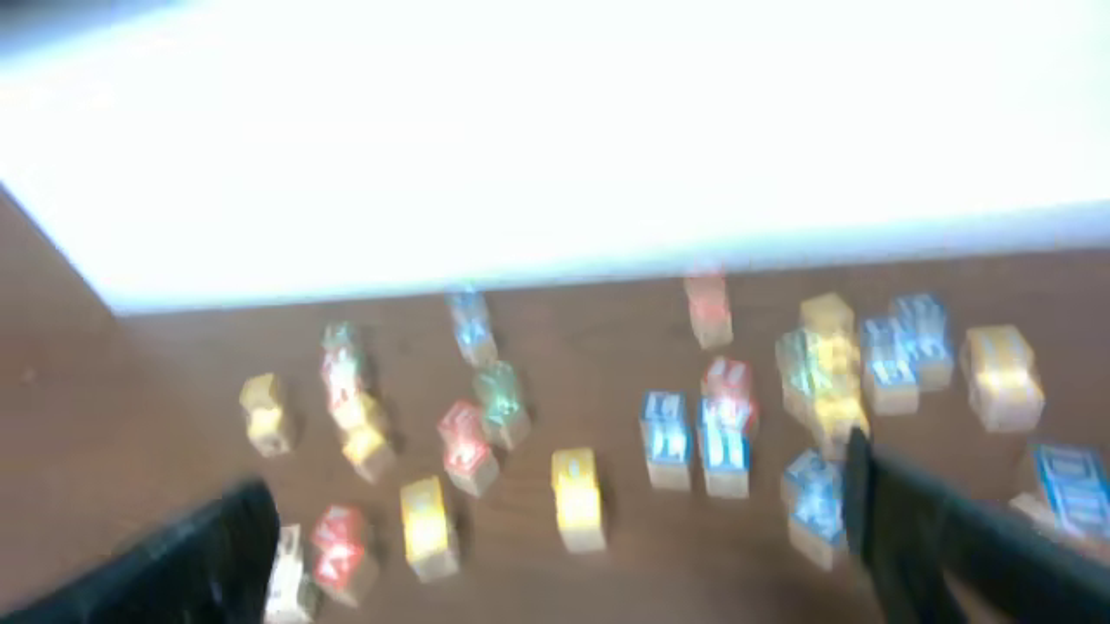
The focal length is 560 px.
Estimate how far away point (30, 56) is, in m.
0.655
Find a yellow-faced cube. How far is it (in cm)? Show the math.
Location: (826, 312)
Edge pixels: (801, 316), (851, 312)
Size in the image = √((851 − 801)² + (316 − 312)²) = 50 px
True size ≈ 4.4 cm
Depth = focal length × true size ÷ size in the image = 560 × 4.4 ÷ 50 = 49.3 cm
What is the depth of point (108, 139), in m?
0.701
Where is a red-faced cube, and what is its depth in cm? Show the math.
Location: (344, 572)
Edge pixels: (321, 555), (369, 587)
Size in the image = √((369 − 321)² + (587 − 555)²) = 58 px
True size ≈ 4.1 cm
Depth = focal length × true size ÷ size in the image = 560 × 4.1 ÷ 58 = 39.6 cm
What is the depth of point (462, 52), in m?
0.540
